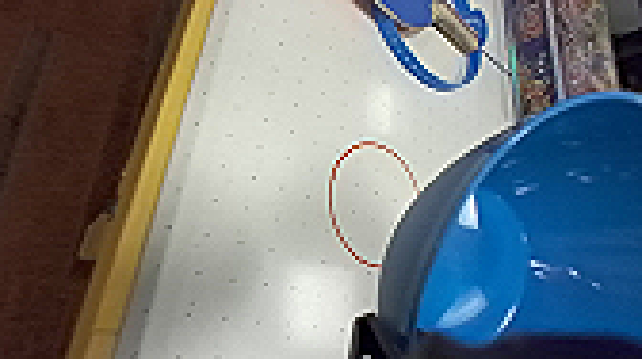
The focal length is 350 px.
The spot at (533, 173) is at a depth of 6 in.
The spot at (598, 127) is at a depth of 5 in.
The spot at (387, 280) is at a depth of 4 in.
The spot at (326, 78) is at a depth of 13 in.
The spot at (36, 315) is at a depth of 30 in.
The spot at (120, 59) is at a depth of 38 in.
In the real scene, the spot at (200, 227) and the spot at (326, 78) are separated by 7 in, point to point.
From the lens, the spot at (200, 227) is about 9 in away.
